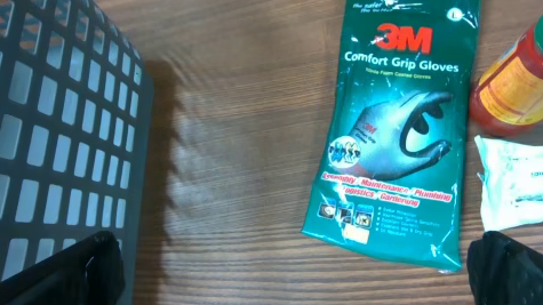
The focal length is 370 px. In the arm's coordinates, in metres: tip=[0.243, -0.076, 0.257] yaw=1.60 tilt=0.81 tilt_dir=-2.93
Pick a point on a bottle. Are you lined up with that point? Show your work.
Bottle: pixel (522, 86)
Spot straight below the gripper: (352, 251)
Gap right in the picture ≈ 0.130 m
Gap up in the picture ≈ 0.113 m
Picture right, in the arm's axes = (cos(yaw), sin(yaw)) = (cos(1.60), sin(1.60)) = (-0.029, 1.000)
Picture up, in the arm's axes = (-sin(yaw), cos(yaw)) = (-1.000, -0.029)
Move = gap right × picture right + gap up × picture up = 0.130 × (-0.029, 1.000) + 0.113 × (-1.000, -0.029) = (-0.117, 0.127) m
Target = tip + move = (0.243, -0.076) + (-0.117, 0.127) = (0.126, 0.051) m
Length of the move = √((-0.117)² + 0.127²) = 0.173 m
Lined up (within 0.02 m)? 0.173 ≥ 0.02, so no
